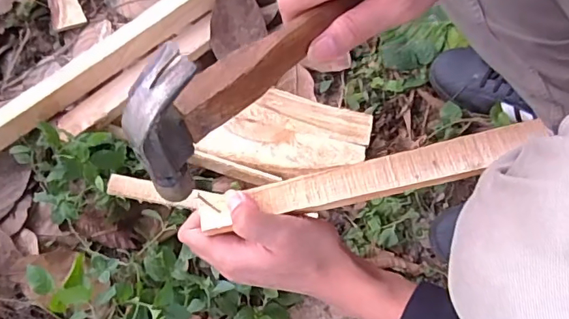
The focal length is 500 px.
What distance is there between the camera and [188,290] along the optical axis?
0.559 meters

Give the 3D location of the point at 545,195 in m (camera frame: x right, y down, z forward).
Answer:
(0.094, 0.013, 0.180)

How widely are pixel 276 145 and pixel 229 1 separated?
0.217 m

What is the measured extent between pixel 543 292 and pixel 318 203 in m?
0.191

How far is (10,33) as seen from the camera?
2.328ft

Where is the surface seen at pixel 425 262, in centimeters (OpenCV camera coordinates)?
(17.2, 12.5, 60.4)

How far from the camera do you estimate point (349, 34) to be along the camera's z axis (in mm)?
300

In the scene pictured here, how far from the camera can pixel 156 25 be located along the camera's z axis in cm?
65.7

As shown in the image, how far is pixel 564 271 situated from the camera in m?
0.174

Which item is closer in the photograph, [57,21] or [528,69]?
[528,69]

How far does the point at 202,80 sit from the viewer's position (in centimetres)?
27.4

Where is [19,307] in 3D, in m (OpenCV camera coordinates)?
(-0.297, 0.166, 0.558)

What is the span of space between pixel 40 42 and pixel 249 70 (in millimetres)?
577

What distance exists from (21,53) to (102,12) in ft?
0.435

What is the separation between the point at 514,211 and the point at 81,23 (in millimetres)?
717

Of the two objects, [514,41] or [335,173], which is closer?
[335,173]

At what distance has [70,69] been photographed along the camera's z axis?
62.5cm

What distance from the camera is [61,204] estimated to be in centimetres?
56.5

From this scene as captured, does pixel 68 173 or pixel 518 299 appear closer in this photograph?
pixel 518 299

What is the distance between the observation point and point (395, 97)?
2.226ft

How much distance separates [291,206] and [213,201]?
0.187 feet

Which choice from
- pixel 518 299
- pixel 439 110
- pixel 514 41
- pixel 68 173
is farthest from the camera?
pixel 439 110

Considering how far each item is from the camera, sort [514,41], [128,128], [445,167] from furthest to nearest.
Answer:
1. [514,41]
2. [445,167]
3. [128,128]
